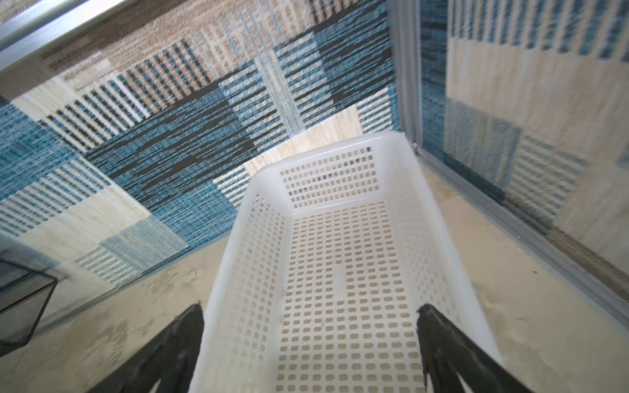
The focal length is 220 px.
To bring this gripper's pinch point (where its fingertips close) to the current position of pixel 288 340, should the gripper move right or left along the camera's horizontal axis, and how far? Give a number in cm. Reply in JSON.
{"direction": "left", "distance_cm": 3.2}

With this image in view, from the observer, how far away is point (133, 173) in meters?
0.405

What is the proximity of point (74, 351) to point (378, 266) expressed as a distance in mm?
590

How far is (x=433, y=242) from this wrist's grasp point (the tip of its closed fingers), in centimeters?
17.5

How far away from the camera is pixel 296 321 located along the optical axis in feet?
1.075

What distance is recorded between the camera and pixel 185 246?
525 mm

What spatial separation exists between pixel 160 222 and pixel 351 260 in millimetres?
409

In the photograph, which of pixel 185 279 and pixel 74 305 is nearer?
pixel 185 279

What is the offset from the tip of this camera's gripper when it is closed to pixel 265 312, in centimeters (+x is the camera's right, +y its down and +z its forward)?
(-6.6, 10.9, 22.6)

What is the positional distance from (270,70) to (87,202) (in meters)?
0.408

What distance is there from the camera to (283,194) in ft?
1.374

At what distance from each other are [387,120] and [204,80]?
365 millimetres

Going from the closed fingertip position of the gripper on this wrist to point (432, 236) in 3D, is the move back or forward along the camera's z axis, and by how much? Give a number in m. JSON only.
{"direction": "forward", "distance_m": 0.126}

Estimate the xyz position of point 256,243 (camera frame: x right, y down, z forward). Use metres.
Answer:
(-0.083, 0.069, 0.340)

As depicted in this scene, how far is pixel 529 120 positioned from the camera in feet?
0.846

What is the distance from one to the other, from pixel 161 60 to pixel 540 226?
590mm

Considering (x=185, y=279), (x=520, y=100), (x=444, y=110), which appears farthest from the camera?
(x=185, y=279)

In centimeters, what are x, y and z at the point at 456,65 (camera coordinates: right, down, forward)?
(21.1, -17.4, 31.8)

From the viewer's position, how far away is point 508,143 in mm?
300

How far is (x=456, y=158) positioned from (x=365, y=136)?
0.645ft

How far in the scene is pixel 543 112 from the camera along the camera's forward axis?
24.0cm

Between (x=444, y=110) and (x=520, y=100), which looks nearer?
(x=520, y=100)

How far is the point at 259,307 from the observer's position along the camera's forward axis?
31.3 cm

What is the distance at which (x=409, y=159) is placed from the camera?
0.289 m

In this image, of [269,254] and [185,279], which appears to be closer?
[269,254]

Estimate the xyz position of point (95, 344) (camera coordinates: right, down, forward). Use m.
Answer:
(-0.407, 0.263, 0.416)

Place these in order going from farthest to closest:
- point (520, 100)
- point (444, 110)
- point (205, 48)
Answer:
point (444, 110), point (205, 48), point (520, 100)
